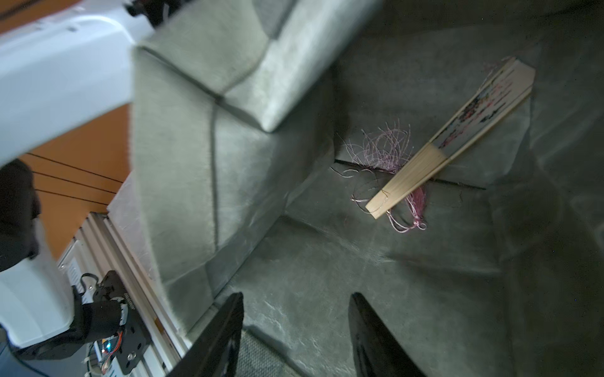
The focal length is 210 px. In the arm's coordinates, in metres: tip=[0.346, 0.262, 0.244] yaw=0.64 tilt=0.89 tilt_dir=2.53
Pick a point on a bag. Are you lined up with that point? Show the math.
Bag: pixel (327, 287)
Where the gripper would land, going straight down: (345, 289)
Offset right in the image: about -0.017 m
Offset up in the image: about 0.000 m
Image right, in the arm's axes = (cos(yaw), sin(yaw)) = (cos(0.64), sin(0.64)) = (0.802, 0.597)
Image up, in the arm's axes = (-sin(yaw), cos(yaw)) = (-0.597, 0.802)
Move = offset right * image right + offset up * image up = -0.017 * (0.802, 0.597) + 0.000 * (-0.597, 0.802) = (-0.014, -0.010) m
Target = tip + move = (0.346, 0.262) + (-0.014, -0.010) = (0.332, 0.252) m
Length of the move = sqrt((-0.014)^2 + (-0.010)^2) = 0.017 m
Lined up (within 0.02 m)? 0.017 < 0.02, so yes
